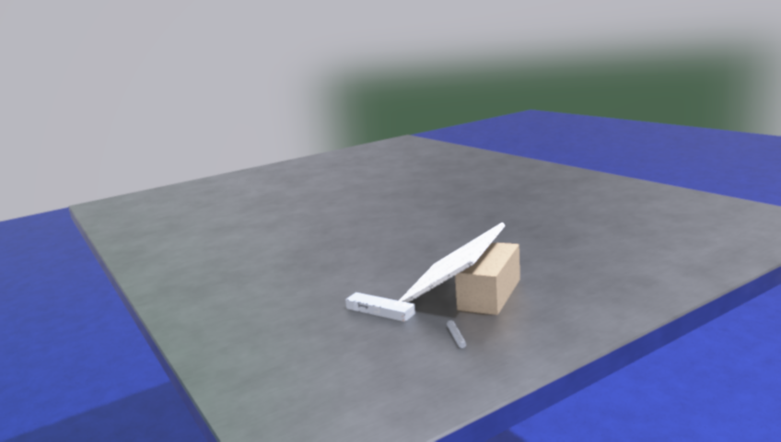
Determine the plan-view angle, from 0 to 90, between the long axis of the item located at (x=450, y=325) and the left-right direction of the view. 80 degrees
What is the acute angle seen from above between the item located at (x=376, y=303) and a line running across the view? 34 degrees
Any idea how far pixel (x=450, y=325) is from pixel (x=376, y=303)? 0.104 meters
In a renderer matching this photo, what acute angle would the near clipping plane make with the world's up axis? 18 degrees
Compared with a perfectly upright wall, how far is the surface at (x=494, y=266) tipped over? 90 degrees
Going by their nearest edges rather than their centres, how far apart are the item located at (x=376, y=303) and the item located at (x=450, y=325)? 0.051 meters
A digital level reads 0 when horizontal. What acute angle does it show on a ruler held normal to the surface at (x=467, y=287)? 0 degrees
